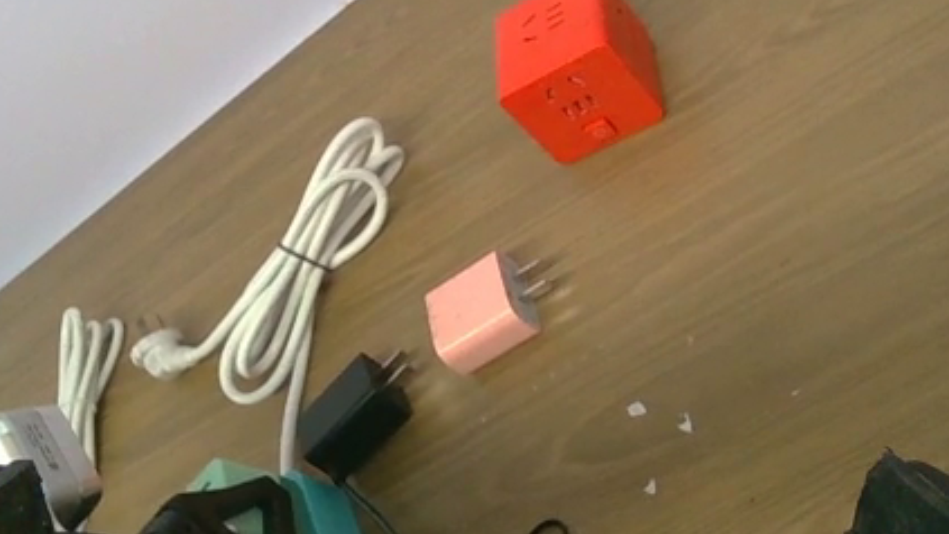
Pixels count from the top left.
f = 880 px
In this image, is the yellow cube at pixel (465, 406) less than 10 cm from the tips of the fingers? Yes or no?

I can't find the yellow cube in this picture.

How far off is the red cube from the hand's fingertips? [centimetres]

That's about 31.3 cm.

